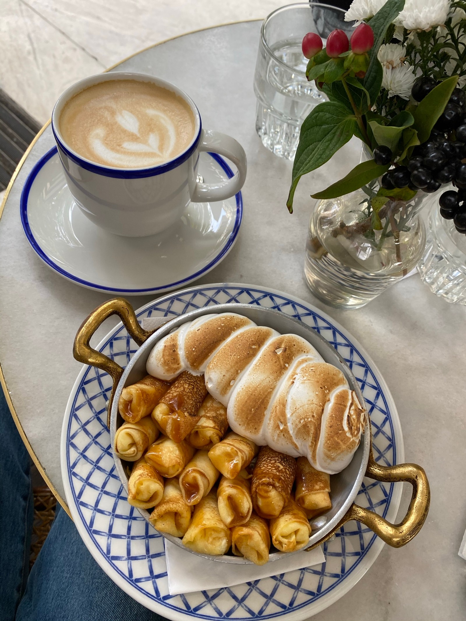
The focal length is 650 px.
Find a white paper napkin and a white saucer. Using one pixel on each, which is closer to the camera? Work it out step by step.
White paper napkin: at (225, 572), depth ≈ 37.9 cm
White saucer: at (127, 253), depth ≈ 48.8 cm
Comparison: 37.9 < 48.8
Closer: white paper napkin
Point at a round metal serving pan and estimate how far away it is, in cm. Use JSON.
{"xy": [283, 326], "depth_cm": 43.3}
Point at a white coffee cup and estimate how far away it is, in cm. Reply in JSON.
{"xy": [150, 183], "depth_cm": 42.1}
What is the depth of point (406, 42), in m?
0.336
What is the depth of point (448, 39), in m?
0.332
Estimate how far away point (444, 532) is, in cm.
42.5
